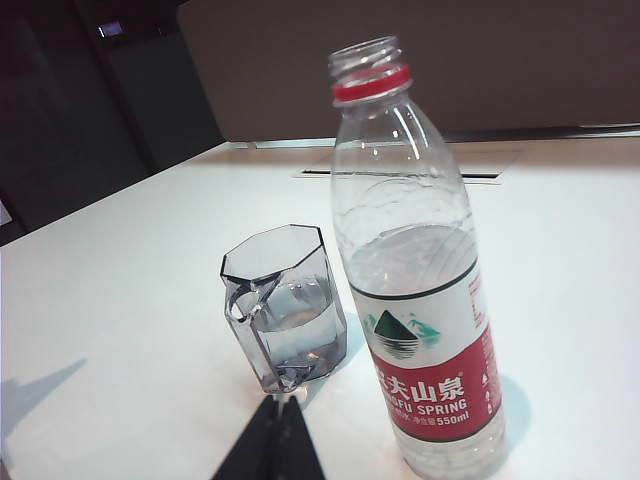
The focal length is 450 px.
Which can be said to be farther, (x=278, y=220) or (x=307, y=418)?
(x=278, y=220)

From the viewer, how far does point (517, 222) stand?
0.472 metres

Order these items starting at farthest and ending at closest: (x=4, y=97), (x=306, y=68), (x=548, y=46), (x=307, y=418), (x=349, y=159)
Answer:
1. (x=4, y=97)
2. (x=306, y=68)
3. (x=548, y=46)
4. (x=307, y=418)
5. (x=349, y=159)

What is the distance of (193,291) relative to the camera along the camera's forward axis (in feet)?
1.776

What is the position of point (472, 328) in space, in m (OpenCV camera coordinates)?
(0.066, 0.041, 0.206)

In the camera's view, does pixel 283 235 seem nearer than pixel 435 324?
No

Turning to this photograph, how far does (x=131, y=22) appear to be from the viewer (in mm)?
2714

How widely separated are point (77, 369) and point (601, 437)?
1.488 ft

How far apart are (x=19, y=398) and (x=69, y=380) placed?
0.162 ft

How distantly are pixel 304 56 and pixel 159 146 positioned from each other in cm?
234.4

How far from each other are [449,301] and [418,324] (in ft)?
0.055

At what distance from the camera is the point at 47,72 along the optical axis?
244.2cm

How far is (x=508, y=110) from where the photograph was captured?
2.155ft

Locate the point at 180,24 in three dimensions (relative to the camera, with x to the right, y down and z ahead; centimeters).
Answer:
(-31.9, -47.0, 100.3)

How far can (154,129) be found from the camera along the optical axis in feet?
9.490

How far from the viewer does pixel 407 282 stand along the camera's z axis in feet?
0.625

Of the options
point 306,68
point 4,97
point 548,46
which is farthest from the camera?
point 4,97

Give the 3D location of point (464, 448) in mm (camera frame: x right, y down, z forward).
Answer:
(71, 108, 235)

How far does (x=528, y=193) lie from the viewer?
52.1cm

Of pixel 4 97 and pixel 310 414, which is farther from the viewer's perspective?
pixel 4 97

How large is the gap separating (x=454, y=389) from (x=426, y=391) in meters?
0.013

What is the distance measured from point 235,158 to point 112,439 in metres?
0.836

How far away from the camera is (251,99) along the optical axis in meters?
1.004
